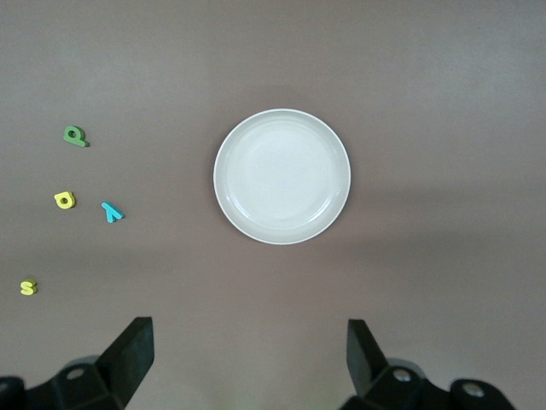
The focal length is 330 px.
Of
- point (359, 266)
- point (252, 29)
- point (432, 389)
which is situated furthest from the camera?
point (359, 266)

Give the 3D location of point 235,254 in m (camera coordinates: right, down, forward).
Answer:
(-0.065, 0.077, 0.532)

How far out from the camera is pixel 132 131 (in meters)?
0.485

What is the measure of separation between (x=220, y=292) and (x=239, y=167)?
212 millimetres

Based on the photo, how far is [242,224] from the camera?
1.650ft

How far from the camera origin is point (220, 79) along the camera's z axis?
0.468 metres

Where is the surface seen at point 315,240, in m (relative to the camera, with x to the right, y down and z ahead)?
(0.064, 0.054, 0.526)

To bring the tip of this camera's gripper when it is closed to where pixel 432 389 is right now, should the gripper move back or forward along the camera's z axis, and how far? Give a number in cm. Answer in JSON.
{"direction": "back", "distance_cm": 5.9}

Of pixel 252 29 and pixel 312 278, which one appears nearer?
pixel 252 29

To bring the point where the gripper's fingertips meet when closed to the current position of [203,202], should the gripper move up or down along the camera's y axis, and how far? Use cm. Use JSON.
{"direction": "up", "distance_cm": 6.6}

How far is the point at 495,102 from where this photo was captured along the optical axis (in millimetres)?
475

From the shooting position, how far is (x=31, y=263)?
0.537 metres

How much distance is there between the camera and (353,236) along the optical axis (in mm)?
524

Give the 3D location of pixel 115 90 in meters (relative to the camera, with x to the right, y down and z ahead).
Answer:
(-0.229, -0.166, 0.471)

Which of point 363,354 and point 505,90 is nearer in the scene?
point 363,354

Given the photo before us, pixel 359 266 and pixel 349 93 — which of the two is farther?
pixel 359 266

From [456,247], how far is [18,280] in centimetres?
72.2

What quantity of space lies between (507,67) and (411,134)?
0.158 meters

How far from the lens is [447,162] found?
496 mm

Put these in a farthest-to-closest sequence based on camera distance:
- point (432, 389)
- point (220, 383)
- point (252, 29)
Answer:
point (220, 383) > point (252, 29) > point (432, 389)

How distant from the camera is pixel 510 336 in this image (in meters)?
0.565

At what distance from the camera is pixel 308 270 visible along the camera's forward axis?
538 millimetres

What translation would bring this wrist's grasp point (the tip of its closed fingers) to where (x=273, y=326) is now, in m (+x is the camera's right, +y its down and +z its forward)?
(0.008, 0.146, 0.400)

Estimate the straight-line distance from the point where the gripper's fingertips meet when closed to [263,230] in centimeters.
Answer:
34.7

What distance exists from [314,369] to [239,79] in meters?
0.500

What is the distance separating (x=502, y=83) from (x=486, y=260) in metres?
0.272

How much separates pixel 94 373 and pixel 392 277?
50.3 cm
